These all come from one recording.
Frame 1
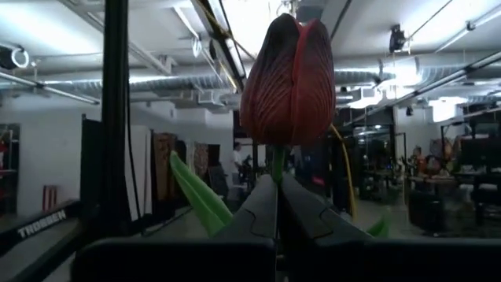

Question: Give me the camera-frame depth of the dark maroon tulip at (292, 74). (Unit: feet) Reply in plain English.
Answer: Somewhere near 0.3 ft.

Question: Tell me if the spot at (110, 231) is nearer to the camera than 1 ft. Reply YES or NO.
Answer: NO.

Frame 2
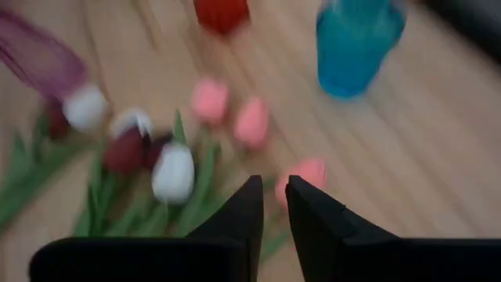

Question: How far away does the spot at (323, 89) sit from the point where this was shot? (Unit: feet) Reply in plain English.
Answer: Roughly 0.9 ft from the viewpoint.

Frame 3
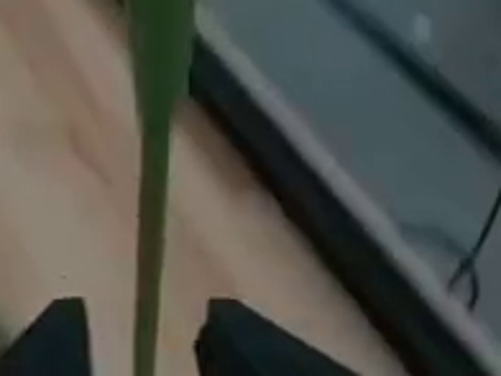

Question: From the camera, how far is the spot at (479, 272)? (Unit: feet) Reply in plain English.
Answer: That's 5.0 ft.

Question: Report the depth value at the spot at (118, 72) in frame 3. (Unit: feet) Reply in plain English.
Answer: 1.4 ft, roughly.

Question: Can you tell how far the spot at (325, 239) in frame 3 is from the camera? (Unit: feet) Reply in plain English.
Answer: Close to 1.2 ft.

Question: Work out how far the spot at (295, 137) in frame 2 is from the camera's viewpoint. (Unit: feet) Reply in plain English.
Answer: Maybe 0.8 ft.

